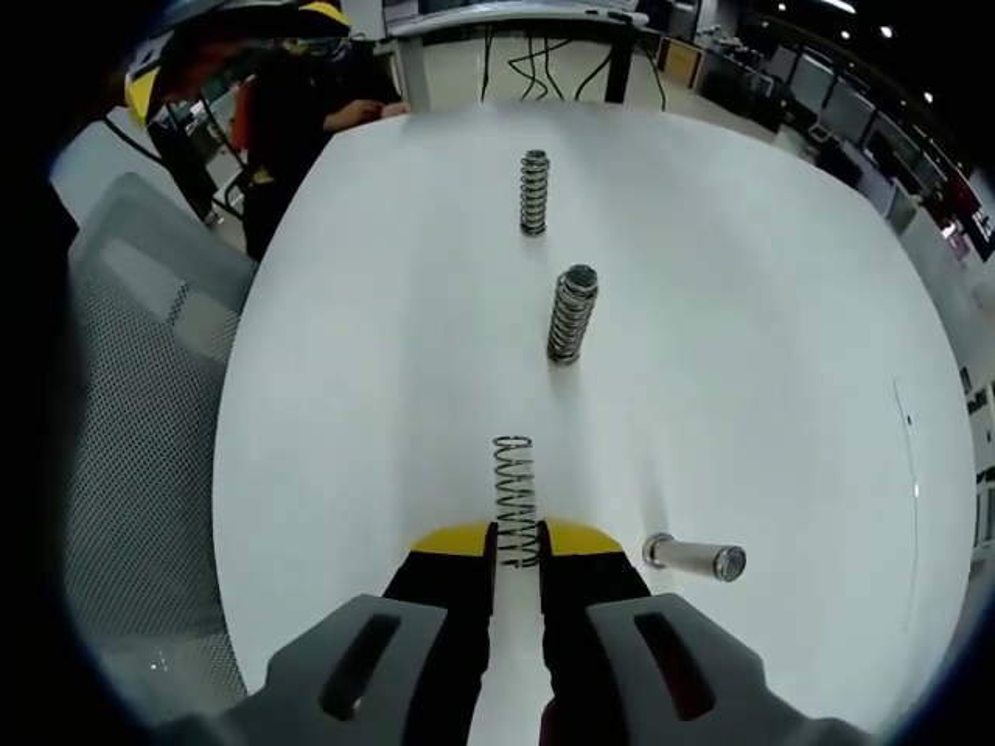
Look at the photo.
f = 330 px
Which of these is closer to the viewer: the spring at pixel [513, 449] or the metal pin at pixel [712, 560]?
The metal pin
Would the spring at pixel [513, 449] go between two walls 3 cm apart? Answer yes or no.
Yes
